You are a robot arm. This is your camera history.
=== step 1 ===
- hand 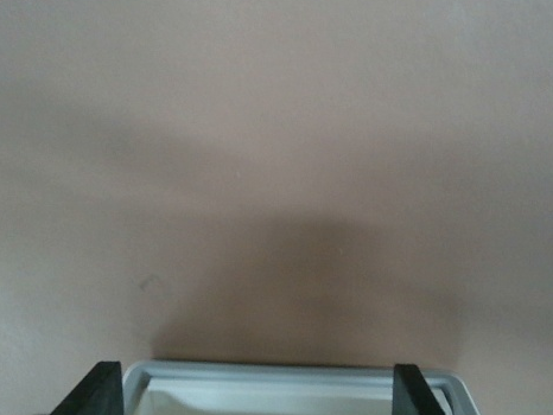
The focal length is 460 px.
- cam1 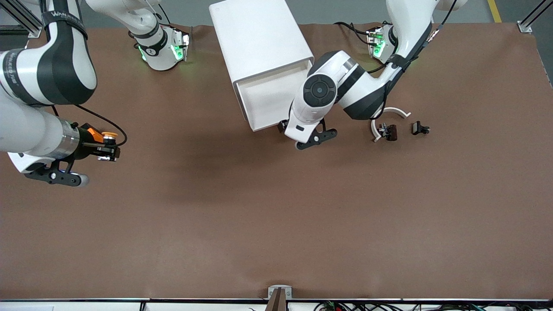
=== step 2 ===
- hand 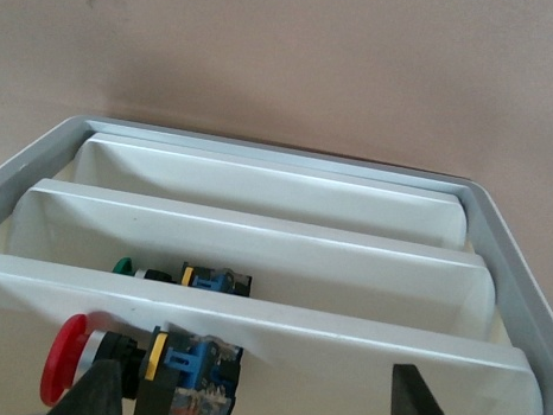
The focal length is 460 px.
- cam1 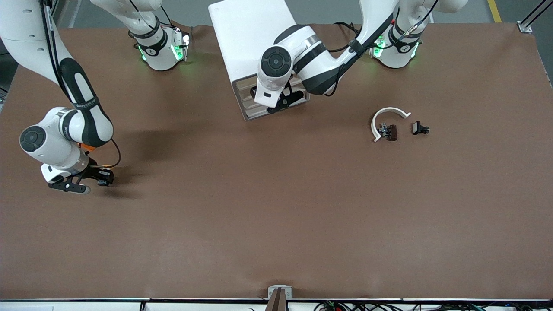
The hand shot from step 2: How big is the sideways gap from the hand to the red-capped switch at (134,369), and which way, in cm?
5.2 centimeters to the left

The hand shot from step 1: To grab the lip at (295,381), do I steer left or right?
right

